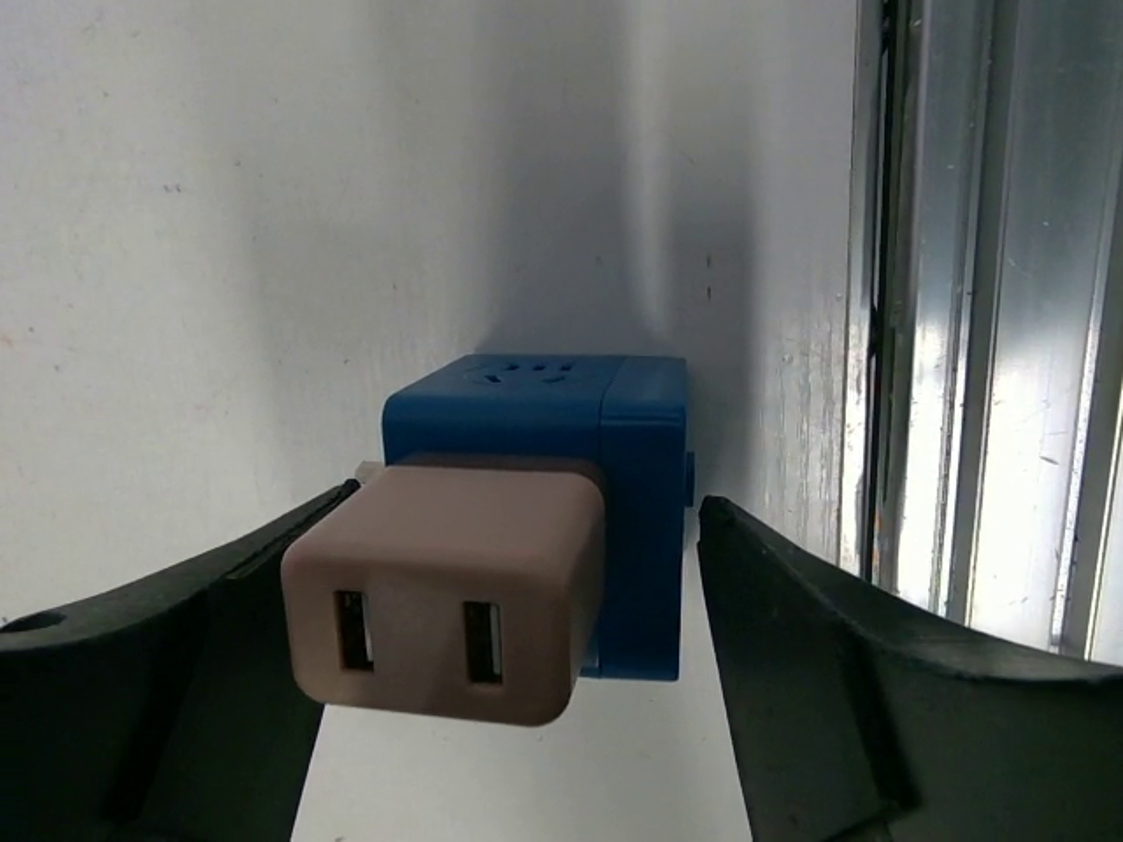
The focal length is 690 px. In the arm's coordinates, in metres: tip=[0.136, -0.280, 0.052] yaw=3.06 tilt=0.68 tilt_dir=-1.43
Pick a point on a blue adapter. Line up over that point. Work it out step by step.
Blue adapter: at (632, 509)
Spot straight below the gripper: (531, 506)
Offset right in the image ~ 0.023 m
Offset up in the image ~ 0.007 m
Image right, in the arm's axes = (cos(yaw), sin(yaw)) = (cos(3.06), sin(3.06)) = (-0.997, 0.082)
Image up, in the arm's axes = (-sin(yaw), cos(yaw)) = (-0.082, -0.997)
Move = offset right * image right + offset up * image up = 0.023 * (-0.997, 0.082) + 0.007 * (-0.082, -0.997) = (-0.024, -0.005) m
New position = tip + move = (0.136, -0.280) + (-0.024, -0.005) = (0.112, -0.285) m
Distance to move = sqrt((-0.024)**2 + (-0.005)**2) = 0.025 m
Lined up to begin with (within 0.02 m)? 0.025 >= 0.02, so no
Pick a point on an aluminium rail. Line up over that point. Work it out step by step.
Aluminium rail: at (983, 351)
Spot straight below the gripper: (531, 506)
Offset right in the image ~ 0.102 m
Offset up in the image ~ 0.032 m
Image right, in the arm's axes = (cos(yaw), sin(yaw)) = (cos(3.06), sin(3.06)) = (-0.997, 0.082)
Image up, in the arm's axes = (-sin(yaw), cos(yaw)) = (-0.082, -0.997)
Move = offset right * image right + offset up * image up = 0.102 * (-0.997, 0.082) + 0.032 * (-0.082, -0.997) = (-0.104, -0.024) m
New position = tip + move = (0.136, -0.280) + (-0.104, -0.024) = (0.032, -0.304) m
Distance to move = sqrt((-0.104)**2 + (-0.024)**2) = 0.107 m
Lined up to begin with (within 0.02 m)? 0.107 >= 0.02, so no
